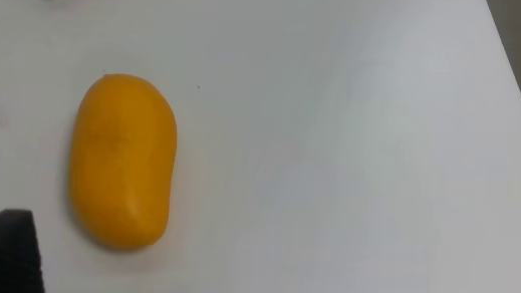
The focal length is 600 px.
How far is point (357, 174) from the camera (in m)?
0.42
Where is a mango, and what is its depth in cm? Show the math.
Location: (124, 135)
Endpoints: (112, 247), (131, 75)
Apparent size = sqrt((131 - 112)^2 + (247 - 75)^2) = 173 px
Real size: about 11.4 cm
Depth = focal length * real size / apparent size = 600 * 11.4 / 173 = 39.5 cm
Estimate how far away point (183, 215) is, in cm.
40.0
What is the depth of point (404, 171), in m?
0.42
